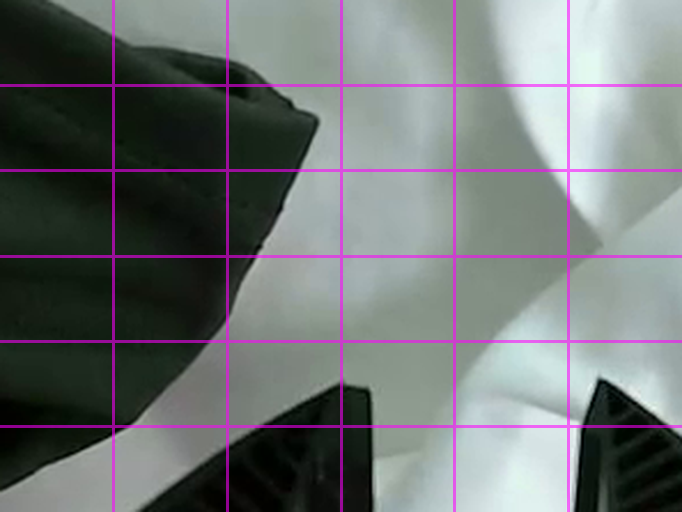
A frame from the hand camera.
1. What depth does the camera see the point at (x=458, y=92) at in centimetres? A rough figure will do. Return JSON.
{"value_cm": 14}
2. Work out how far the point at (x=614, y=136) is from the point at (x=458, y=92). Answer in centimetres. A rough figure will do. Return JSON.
{"value_cm": 2}
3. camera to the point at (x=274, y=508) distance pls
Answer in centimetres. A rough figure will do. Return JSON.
{"value_cm": 11}
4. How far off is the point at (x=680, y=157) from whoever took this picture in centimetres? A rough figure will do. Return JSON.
{"value_cm": 14}
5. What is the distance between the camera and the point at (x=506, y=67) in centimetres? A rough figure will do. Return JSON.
{"value_cm": 14}
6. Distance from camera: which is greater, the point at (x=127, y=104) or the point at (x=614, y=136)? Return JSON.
{"value": "point at (x=614, y=136)"}
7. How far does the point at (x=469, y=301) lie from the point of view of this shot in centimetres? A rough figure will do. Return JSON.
{"value_cm": 16}
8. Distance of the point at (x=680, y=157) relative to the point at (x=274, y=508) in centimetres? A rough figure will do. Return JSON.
{"value_cm": 7}
